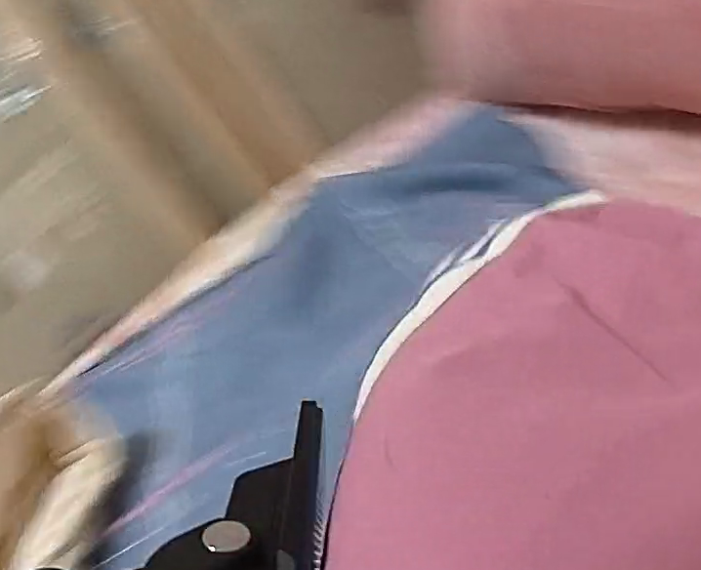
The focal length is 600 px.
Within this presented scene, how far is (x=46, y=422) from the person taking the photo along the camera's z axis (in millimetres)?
545

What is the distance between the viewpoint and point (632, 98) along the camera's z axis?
0.463m

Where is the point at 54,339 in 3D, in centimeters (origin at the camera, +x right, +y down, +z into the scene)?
(-56.5, 10.6, 104.7)

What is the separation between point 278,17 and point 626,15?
70.3 centimetres

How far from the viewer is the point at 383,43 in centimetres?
102.3

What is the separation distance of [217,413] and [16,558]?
24.6 centimetres

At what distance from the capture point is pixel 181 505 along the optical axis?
47.1 centimetres

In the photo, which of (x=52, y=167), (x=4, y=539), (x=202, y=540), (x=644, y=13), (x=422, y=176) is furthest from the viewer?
(x=52, y=167)

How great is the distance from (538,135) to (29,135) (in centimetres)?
82.7

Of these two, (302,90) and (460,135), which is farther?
(302,90)

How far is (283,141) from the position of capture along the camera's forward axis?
1041 mm

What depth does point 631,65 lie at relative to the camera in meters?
0.433

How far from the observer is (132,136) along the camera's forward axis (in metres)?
0.962

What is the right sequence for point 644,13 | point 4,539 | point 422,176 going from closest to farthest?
point 644,13 → point 4,539 → point 422,176

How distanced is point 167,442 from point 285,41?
2.345 feet

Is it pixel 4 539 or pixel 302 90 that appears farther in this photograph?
pixel 302 90

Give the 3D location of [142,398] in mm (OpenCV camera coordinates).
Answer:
(-252, 138, 690)

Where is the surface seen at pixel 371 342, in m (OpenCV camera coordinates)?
(0.017, 0.046, 0.486)

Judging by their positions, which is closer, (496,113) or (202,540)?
(202,540)

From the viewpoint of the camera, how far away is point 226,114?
1.001 meters

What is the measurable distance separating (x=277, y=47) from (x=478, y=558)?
1026 millimetres

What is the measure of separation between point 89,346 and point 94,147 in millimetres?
375

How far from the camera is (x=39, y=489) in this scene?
1.696 ft
